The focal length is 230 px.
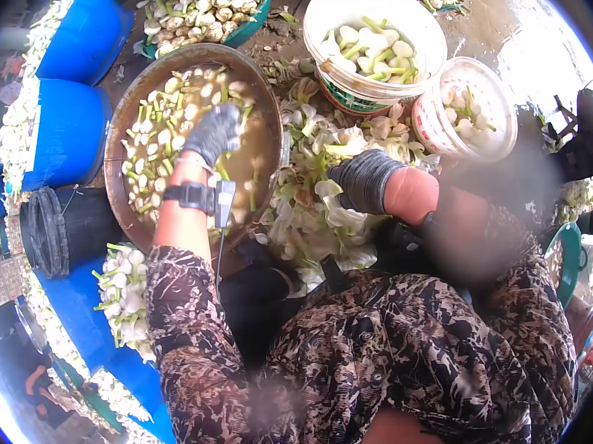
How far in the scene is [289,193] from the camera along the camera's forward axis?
60.0cm

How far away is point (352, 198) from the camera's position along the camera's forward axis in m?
0.30

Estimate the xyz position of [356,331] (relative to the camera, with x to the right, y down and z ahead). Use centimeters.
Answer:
(6.5, 11.6, 21.6)

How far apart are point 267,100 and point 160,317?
1.690 feet

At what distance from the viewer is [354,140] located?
50.1 centimetres

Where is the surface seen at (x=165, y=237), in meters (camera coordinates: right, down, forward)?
(-0.165, 0.019, 0.255)

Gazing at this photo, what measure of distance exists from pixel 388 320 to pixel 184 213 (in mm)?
272

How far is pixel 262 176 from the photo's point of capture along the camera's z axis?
1.796ft

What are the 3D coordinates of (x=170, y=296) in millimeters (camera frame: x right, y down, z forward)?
(-147, 88, 229)

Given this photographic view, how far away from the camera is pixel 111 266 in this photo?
1.916ft

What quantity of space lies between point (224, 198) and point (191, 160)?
71 millimetres

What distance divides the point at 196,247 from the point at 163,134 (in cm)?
48.2

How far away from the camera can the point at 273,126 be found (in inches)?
20.44

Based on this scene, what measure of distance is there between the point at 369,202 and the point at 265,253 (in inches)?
18.65

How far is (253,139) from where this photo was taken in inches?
20.92

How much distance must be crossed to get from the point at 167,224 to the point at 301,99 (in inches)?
21.46

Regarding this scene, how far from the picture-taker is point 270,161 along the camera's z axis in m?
0.54

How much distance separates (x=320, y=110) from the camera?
2.054 feet

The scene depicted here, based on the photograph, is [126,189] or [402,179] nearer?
[402,179]
